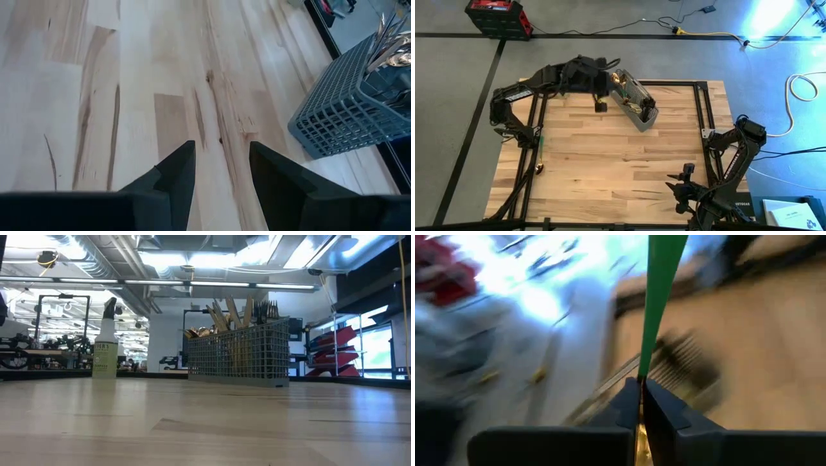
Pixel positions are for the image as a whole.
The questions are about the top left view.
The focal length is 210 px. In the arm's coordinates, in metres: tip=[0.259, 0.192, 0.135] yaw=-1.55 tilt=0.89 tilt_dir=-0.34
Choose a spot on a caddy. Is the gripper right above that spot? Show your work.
Caddy: at (347, 109)
Spot straight below the gripper: (158, 186)
Gap right in the image ≈ 0.242 m
Gap up in the image ≈ 0.108 m
Image right, in the arm's axes = (cos(yaw), sin(yaw)) = (cos(-1.55), sin(-1.55)) = (0.021, -1.000)
Image up, in the arm's axes = (-sin(yaw), cos(yaw)) = (1.000, 0.021)
Move = gap right · image right + gap up · image up = 0.242 · (0.021, -1.000) + 0.108 · (1.000, 0.021) = (0.113, -0.240) m
New position = tip + move = (0.259, 0.192) + (0.113, -0.240) = (0.372, -0.048) m
Length of the move = √(0.113² + (-0.240)²) = 0.265 m
Lined up (within 0.02 m)? 0.265 ≥ 0.02, so no
